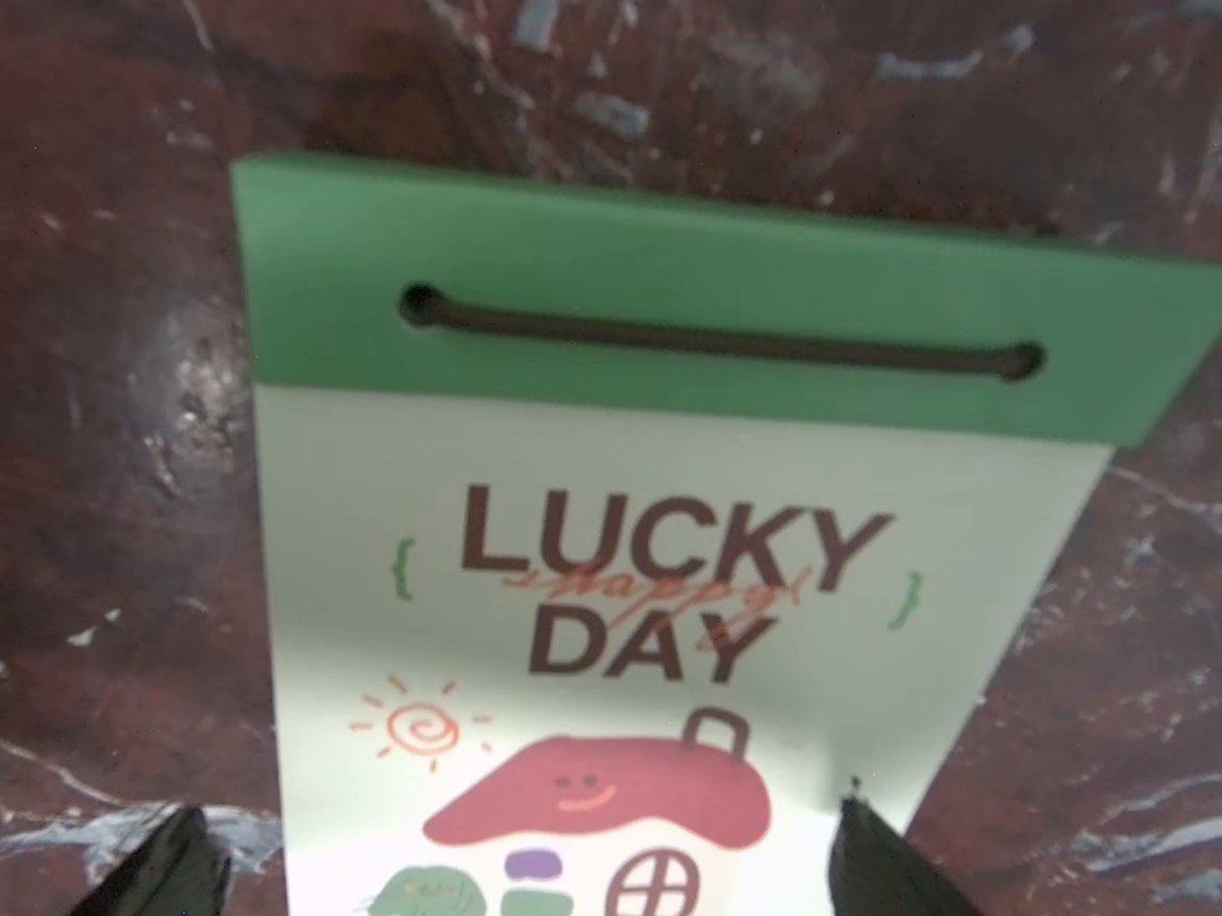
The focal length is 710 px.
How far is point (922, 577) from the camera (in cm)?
8.4
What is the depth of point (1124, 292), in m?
0.067
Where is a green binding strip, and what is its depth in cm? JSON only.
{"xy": [357, 230], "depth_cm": 6.1}
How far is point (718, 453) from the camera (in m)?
0.075
